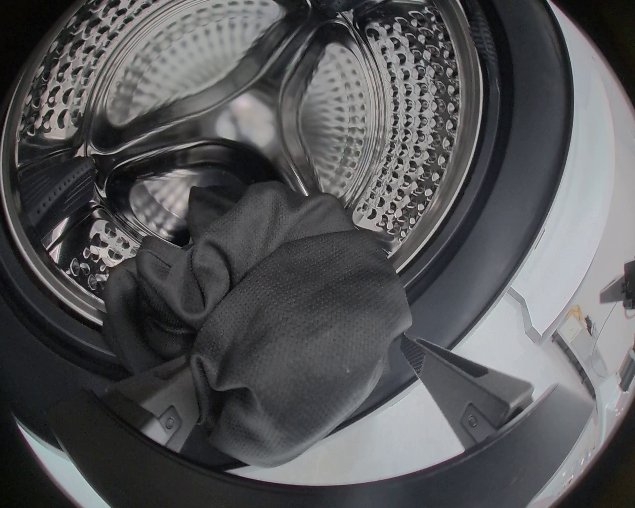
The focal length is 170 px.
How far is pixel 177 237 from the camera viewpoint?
0.789 feet

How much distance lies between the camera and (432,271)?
0.412ft

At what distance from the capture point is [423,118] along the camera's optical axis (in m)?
0.201

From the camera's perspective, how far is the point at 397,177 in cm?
28.1

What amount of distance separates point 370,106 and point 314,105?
0.445 ft

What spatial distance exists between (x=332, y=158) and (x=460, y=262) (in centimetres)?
27.8

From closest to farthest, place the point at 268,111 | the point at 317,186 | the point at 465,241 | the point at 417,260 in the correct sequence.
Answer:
the point at 465,241
the point at 417,260
the point at 268,111
the point at 317,186

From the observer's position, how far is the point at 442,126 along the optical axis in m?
0.181

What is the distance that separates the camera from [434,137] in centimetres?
20.2

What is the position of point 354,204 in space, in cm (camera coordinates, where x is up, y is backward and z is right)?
(10.4, -34.9, 7.9)

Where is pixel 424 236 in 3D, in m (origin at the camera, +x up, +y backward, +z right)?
(0.015, -0.140, 0.097)

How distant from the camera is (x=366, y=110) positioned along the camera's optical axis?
27.2 cm

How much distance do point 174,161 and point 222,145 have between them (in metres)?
0.072

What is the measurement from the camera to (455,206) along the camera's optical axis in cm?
11.9

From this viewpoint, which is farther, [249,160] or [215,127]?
[249,160]

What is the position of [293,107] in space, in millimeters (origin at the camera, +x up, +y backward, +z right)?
(195, -185, -31)

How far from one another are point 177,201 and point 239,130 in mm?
141

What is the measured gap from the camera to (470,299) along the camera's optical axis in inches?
3.78

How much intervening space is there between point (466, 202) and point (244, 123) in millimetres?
255

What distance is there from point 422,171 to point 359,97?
191 mm

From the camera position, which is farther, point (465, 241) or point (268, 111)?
point (268, 111)

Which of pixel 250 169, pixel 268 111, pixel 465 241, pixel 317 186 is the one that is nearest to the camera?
pixel 465 241

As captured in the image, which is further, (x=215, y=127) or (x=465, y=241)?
(x=215, y=127)
